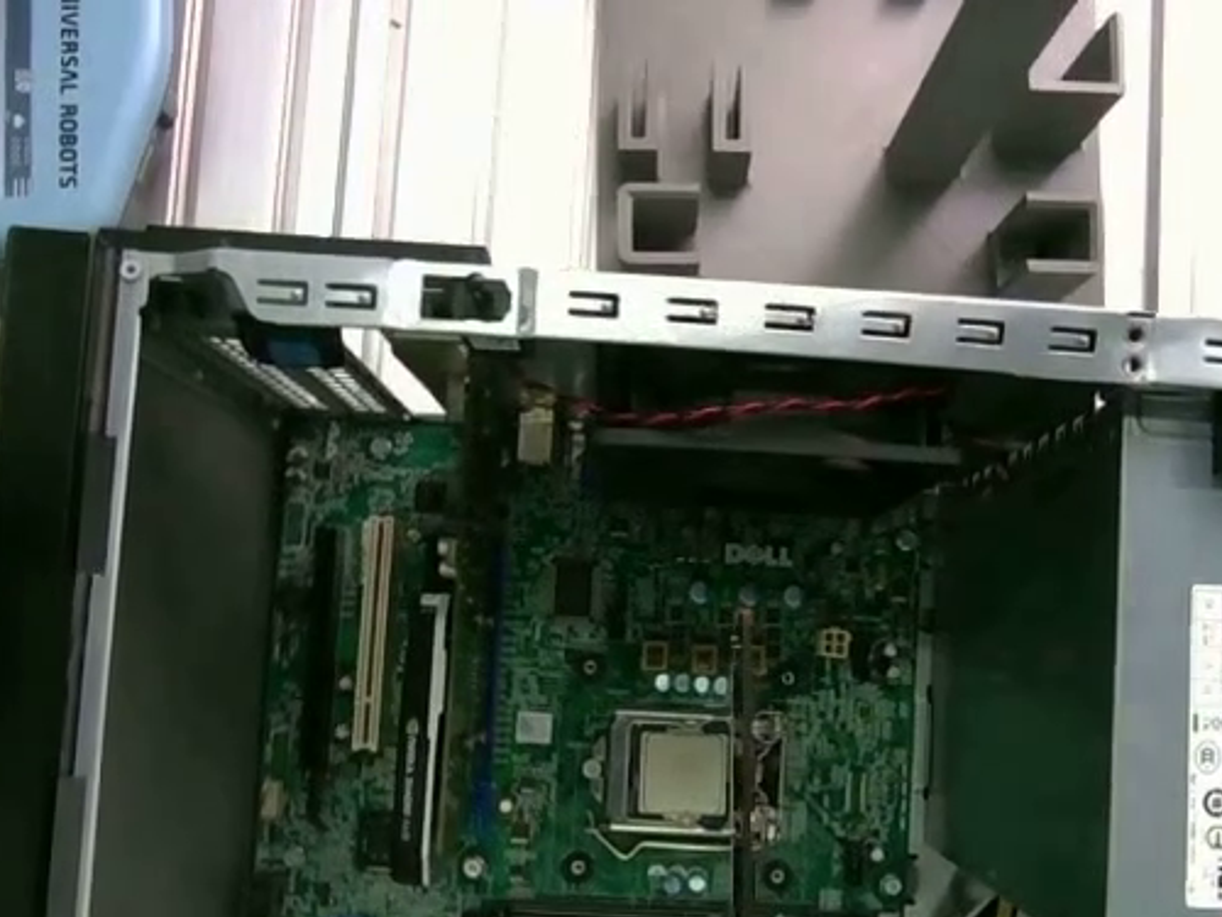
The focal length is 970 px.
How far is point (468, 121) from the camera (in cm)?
39.1
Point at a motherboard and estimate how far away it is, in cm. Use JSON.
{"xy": [509, 756], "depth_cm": 36.4}
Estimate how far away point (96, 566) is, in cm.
21.3
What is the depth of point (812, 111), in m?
0.392
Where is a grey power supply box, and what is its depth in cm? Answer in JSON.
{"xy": [1157, 830], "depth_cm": 23.1}
